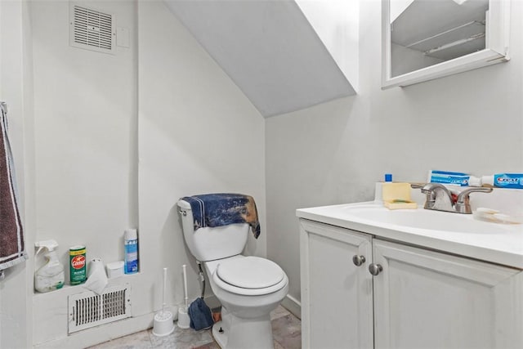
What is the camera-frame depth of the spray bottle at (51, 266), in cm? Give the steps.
Opposite edges: (49, 239), (49, 291)
Real size across the view ≈ 28.0 cm
Apparent size = 291 − 239 = 52 px
Focal length ≈ 270 px
Distance from the camera = focal length × real size ÷ apparent size = 270 × 28.0 ÷ 52 = 145.4 cm
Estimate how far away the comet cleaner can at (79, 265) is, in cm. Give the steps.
Opposite edges: (77, 245), (78, 284)
Real size across the view ≈ 22.0 cm
Apparent size = √((78 − 77)² + (284 − 245)²) = 39 px
Distance from the camera = focal length × real size ÷ apparent size = 270 × 22.0 ÷ 39 = 152.3 cm
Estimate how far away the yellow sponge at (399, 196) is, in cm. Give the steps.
Opposite edges: (382, 202), (415, 202)
Real size across the view ≈ 13.8 cm
Apparent size = 415 − 382 = 33 px
Distance from the camera = focal length × real size ÷ apparent size = 270 × 13.8 ÷ 33 = 112.9 cm
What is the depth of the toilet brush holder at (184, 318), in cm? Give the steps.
Opposite edges: (183, 305), (183, 328)
Real size across the view ≈ 14.6 cm
Apparent size = 328 − 305 = 23 px
Distance from the camera = focal length × real size ÷ apparent size = 270 × 14.6 ÷ 23 = 171.4 cm
